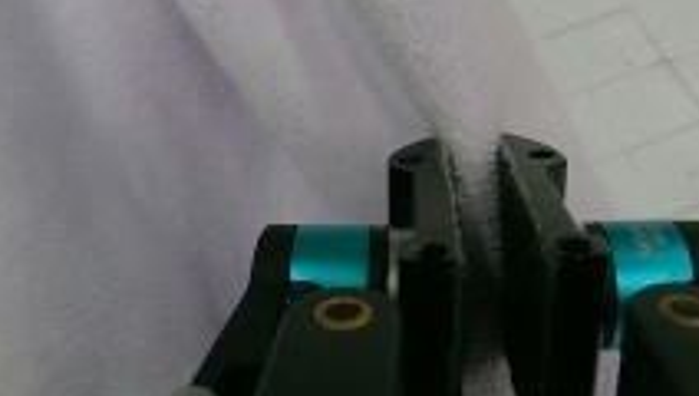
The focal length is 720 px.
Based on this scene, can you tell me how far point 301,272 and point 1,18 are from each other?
11.7cm

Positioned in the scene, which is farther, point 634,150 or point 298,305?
point 634,150

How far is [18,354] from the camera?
0.124m

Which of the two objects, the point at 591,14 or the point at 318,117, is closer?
the point at 318,117

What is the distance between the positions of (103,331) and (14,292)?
1.6 centimetres

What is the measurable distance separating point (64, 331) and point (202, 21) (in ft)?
0.218

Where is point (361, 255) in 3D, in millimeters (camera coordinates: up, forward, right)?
(-7, 85, 2)

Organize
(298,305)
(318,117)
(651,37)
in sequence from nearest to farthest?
(298,305) < (318,117) < (651,37)

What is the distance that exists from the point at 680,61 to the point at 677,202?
4.1 centimetres

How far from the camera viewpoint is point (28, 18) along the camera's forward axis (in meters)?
0.164

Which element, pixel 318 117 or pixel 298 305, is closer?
pixel 298 305

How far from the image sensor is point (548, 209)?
8.5 cm

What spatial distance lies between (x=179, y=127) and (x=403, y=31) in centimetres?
5.8

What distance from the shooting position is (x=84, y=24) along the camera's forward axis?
6.48 inches

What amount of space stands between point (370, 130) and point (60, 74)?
7.0cm

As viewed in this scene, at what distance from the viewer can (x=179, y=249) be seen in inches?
5.72

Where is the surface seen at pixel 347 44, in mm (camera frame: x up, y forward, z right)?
(31, 144, 0)

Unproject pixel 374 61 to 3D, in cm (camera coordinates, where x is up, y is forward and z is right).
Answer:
(2.7, 14.0, 0.5)

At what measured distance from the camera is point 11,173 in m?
0.141

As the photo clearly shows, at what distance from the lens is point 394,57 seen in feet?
0.431

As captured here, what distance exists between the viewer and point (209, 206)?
151 millimetres

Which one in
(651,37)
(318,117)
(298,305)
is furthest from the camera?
(651,37)

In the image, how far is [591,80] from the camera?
0.178 metres
